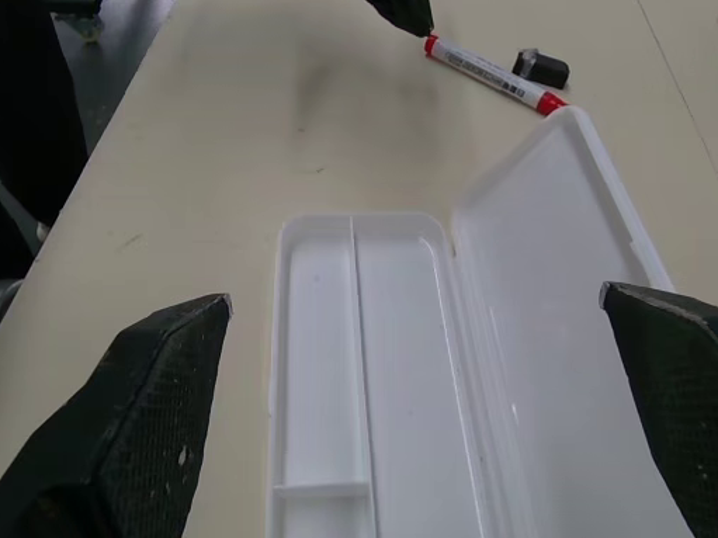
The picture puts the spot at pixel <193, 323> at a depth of 86 mm.
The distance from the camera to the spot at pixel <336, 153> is 334 mm.
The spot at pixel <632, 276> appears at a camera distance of 182 mm.
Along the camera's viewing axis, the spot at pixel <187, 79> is 367 mm out.
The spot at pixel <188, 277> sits 277 mm from the camera.
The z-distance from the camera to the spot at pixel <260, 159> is 327 mm.
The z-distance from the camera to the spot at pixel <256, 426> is 235 mm.
